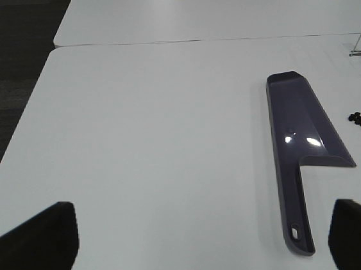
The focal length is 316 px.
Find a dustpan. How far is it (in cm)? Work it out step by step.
Location: (301, 127)
Edges: (275, 166), (351, 157)
Span in the image = √((351 - 275)² + (166 - 157)²) = 77 px
True span ≈ 11.4 cm
Depth = focal length × true span / span in the image = 316 × 11.4 / 77 = 46.8 cm
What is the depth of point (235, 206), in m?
0.419
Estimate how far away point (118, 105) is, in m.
0.542
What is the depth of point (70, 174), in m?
0.452
